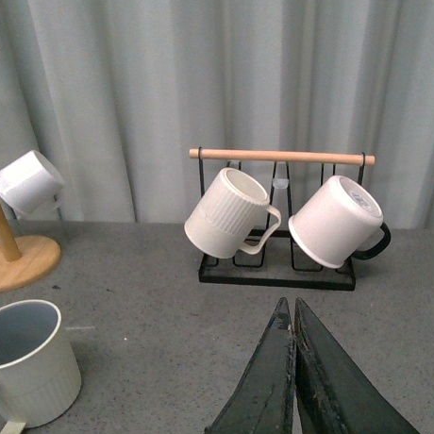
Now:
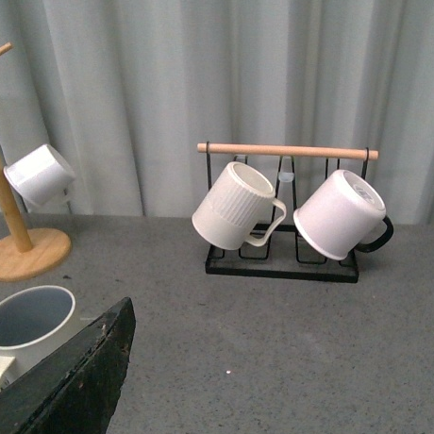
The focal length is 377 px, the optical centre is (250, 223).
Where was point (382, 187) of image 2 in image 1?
[379, 191]
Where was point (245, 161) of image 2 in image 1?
[239, 167]
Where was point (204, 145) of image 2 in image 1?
[196, 151]
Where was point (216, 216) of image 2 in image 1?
[209, 224]
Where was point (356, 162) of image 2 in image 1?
[352, 167]
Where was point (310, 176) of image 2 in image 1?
[306, 180]
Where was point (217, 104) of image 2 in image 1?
[210, 107]
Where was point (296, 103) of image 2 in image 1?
[291, 106]
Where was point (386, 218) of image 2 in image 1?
[383, 225]
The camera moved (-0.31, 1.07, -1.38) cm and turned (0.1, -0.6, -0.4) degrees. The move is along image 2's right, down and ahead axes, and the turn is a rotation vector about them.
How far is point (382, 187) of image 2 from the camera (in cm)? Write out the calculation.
Match in image 1: (379, 191)
Lens distortion: small
Without the rotation = (379, 191) rotated by (-0.1, 0.6, 0.4) degrees = (384, 192)
Parallax in y = 192 − 187 = 5 px, too small to triangulate
Depth by eye ≈ 69.2 cm
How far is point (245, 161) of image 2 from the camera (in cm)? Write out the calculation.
Match in image 1: (239, 167)
Lens distortion: small
Without the rotation = (239, 167) rotated by (-0.1, 0.6, 0.4) degrees = (243, 168)
Parallax in y = 168 − 161 = 7 px, too small to triangulate
Depth by eye ≈ 56.2 cm
